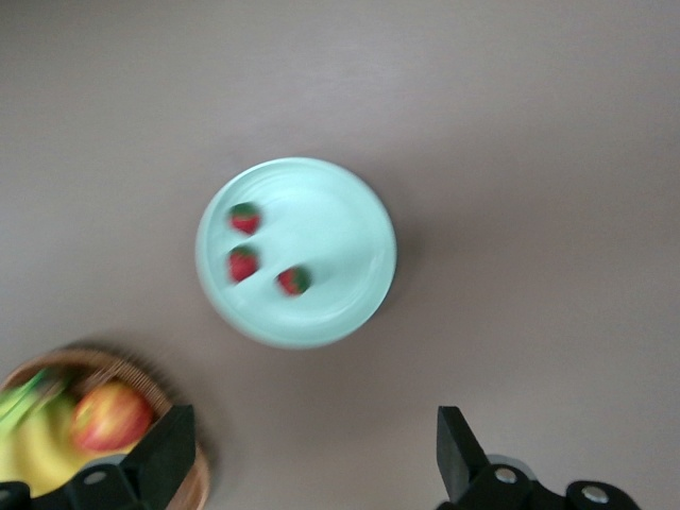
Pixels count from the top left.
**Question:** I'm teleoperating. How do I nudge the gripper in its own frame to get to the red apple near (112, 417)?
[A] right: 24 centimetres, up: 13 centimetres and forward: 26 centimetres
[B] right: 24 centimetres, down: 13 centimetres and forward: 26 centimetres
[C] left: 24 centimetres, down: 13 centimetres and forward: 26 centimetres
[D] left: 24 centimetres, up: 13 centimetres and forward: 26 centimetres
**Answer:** [C]

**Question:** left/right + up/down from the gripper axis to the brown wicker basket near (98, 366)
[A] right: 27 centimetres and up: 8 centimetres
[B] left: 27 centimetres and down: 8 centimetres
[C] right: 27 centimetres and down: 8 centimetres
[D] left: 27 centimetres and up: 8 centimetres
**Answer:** [B]

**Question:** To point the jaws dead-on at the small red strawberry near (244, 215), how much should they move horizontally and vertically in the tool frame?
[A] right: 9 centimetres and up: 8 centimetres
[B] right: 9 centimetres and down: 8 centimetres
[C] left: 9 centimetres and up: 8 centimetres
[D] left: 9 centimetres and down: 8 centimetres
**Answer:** [C]

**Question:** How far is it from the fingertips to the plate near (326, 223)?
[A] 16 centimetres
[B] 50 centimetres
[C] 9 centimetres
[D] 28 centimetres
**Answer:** [D]

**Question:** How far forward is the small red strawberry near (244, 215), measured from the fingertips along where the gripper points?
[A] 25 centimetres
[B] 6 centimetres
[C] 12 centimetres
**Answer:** [A]

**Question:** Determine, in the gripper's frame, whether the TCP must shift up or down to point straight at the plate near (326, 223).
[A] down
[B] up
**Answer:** [B]

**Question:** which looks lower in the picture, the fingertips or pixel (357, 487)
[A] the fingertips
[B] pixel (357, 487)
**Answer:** [B]

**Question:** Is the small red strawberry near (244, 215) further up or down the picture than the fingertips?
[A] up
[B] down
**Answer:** [A]

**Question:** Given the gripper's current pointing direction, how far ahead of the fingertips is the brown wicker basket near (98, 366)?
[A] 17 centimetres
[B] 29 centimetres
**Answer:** [B]

